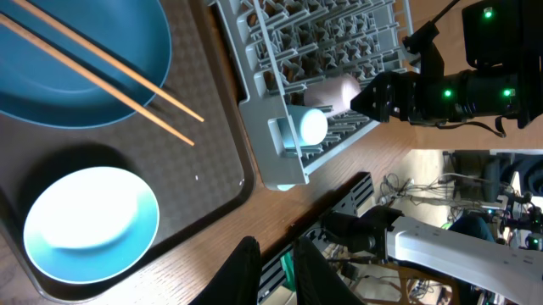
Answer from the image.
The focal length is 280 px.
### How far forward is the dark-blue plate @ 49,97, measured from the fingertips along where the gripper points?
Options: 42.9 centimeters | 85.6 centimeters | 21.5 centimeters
21.5 centimeters

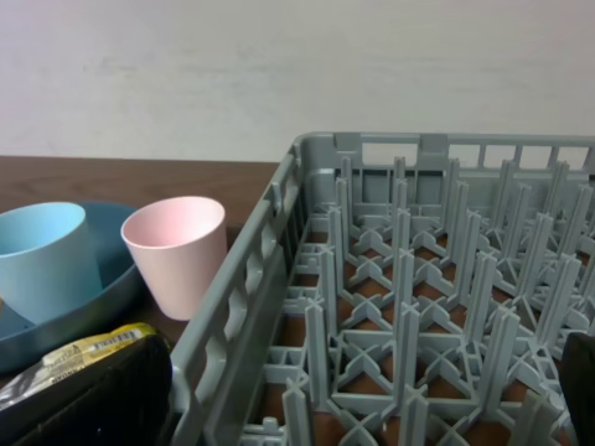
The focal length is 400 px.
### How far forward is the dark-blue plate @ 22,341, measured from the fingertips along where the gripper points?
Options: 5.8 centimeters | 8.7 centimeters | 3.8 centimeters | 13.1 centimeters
13.1 centimeters

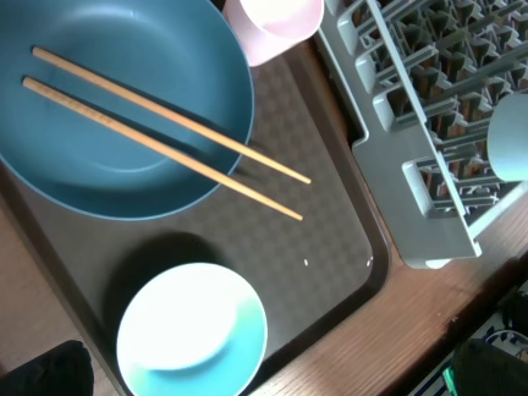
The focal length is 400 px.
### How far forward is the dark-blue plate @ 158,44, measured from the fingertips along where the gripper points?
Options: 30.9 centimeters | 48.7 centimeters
30.9 centimeters

